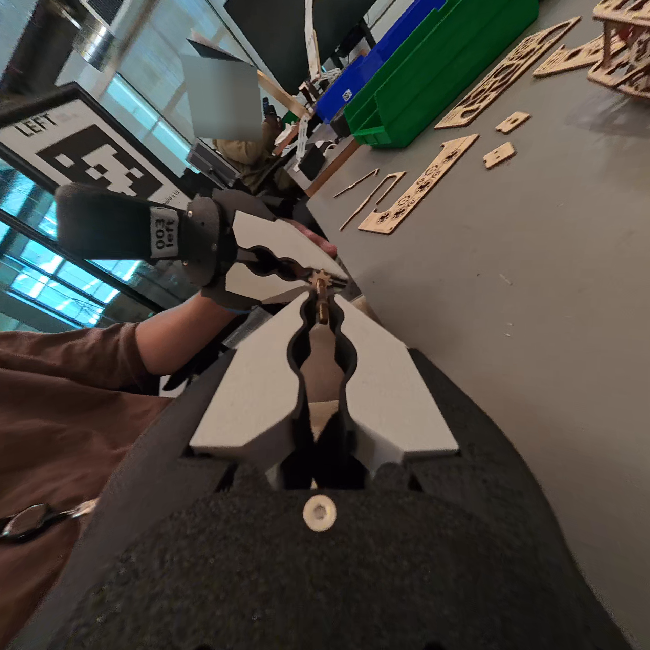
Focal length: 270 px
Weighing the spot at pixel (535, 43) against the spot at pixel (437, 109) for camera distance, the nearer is the spot at pixel (535, 43).
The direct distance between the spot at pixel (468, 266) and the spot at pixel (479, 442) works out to 8.0 inches.
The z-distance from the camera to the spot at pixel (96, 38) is 120.5 inches.
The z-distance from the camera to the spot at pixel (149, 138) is 169.1 inches.
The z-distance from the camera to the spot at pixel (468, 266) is 9.1 inches.
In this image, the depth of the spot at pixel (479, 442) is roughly 2.6 inches.
